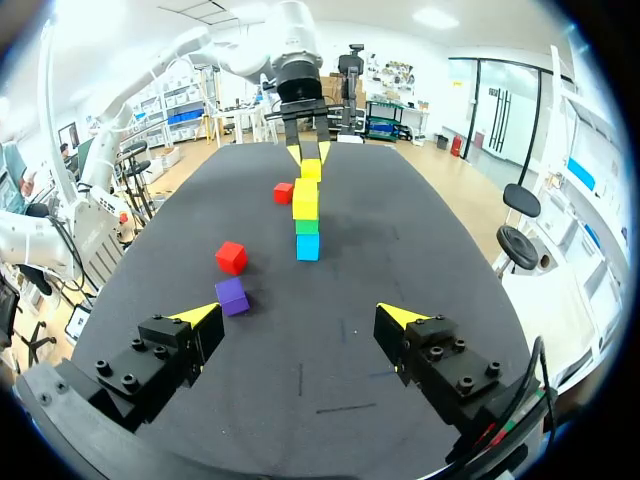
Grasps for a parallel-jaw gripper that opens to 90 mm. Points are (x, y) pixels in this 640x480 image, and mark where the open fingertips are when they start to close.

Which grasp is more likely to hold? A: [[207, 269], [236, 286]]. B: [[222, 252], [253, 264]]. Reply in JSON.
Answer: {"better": "B", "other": "slips"}

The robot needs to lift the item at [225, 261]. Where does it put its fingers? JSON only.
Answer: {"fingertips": [[221, 284], [246, 244]]}

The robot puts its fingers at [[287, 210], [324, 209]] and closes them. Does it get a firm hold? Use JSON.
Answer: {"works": true}

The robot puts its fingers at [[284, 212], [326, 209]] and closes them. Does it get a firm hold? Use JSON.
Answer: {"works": true}

